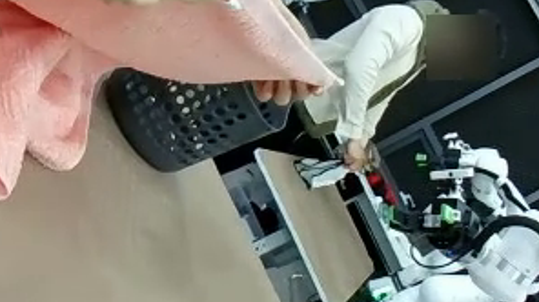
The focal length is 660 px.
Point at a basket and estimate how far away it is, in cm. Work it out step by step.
Position in the image: (175, 124)
Edges: (115, 117), (269, 134)
Span in the image = √((269 − 115)² + (134 − 117)²) = 155 px
True span ≈ 22.7 cm
Depth = focal length × true span / span in the image = 660 × 22.7 / 155 = 96.7 cm
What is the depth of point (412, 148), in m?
4.872
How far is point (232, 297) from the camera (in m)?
1.042
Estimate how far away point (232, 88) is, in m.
0.897
